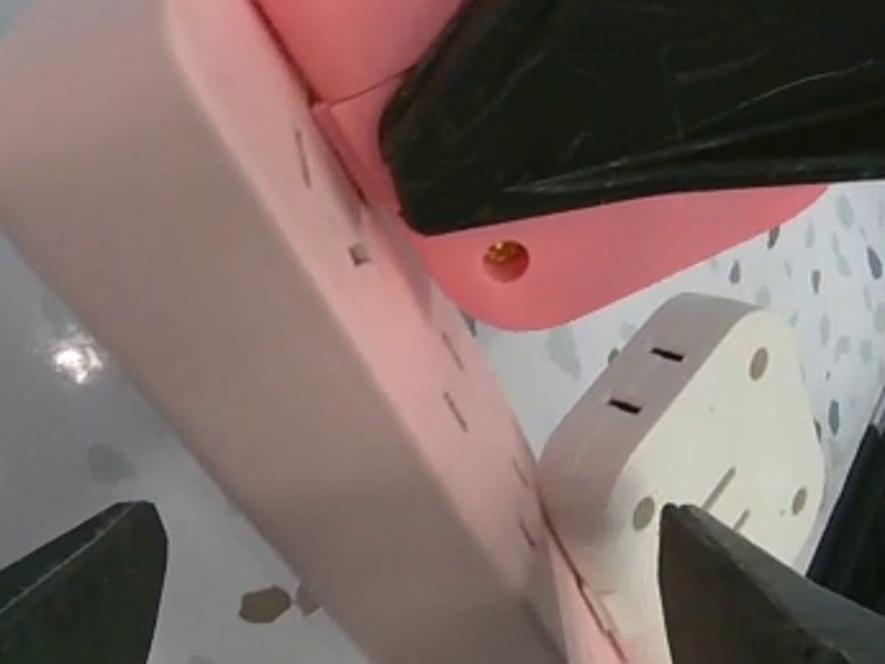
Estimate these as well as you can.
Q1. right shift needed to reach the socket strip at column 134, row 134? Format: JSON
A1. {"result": false}

